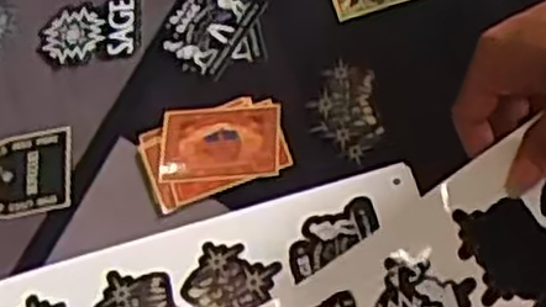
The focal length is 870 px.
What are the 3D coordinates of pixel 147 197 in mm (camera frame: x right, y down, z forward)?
(-81, 28, 596)

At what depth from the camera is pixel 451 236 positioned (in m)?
0.467

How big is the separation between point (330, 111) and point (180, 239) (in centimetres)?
13.1

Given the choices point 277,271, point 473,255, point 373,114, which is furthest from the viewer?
point 373,114

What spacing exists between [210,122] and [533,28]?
10.30 inches

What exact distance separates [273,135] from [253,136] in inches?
0.55

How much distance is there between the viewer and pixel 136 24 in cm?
66.0

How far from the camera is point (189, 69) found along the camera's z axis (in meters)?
0.633

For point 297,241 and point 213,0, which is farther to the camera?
point 213,0

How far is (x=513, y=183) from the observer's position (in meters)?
0.444

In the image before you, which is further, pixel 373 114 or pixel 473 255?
pixel 373 114

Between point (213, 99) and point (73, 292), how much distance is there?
0.523 feet

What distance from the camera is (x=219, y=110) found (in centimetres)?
61.3

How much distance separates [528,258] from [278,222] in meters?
0.158

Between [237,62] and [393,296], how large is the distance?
218 mm

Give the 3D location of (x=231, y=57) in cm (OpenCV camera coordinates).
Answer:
(-2.9, -6.9, 63.2)

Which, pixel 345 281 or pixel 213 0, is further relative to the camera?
pixel 213 0

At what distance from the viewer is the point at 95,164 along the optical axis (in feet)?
2.025

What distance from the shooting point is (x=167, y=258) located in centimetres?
54.0

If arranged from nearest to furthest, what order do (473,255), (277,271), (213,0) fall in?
(473,255)
(277,271)
(213,0)

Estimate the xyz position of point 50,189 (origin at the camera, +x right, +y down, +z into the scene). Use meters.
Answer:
(-0.146, 0.023, 0.614)

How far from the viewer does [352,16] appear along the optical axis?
0.629 meters

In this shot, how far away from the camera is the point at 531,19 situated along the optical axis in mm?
422
